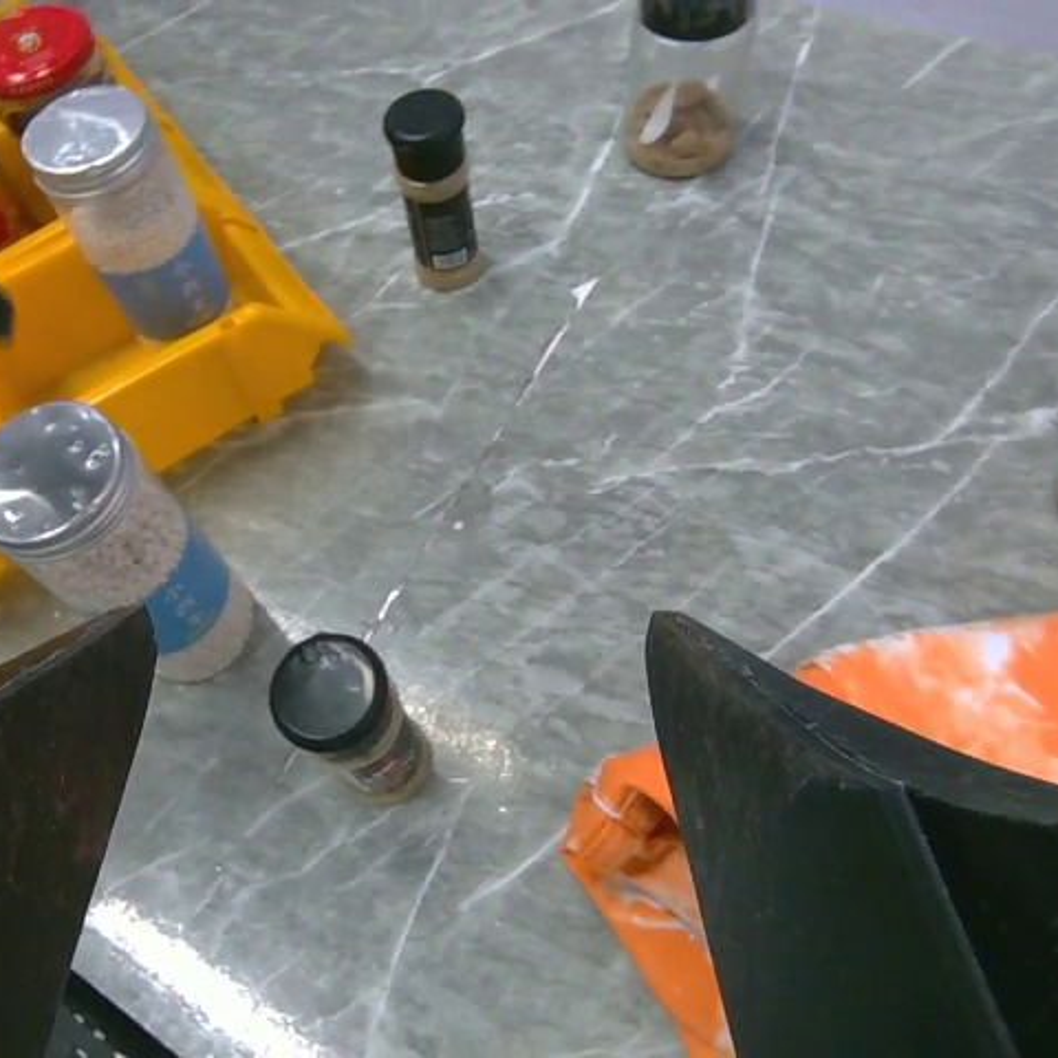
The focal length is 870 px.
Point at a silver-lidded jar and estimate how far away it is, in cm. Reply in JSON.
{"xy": [67, 501], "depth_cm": 28.7}
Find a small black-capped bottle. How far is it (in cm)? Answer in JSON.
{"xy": [424, 122], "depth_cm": 41.6}
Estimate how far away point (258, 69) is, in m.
0.628
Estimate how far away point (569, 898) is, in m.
0.345
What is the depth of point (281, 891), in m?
0.362
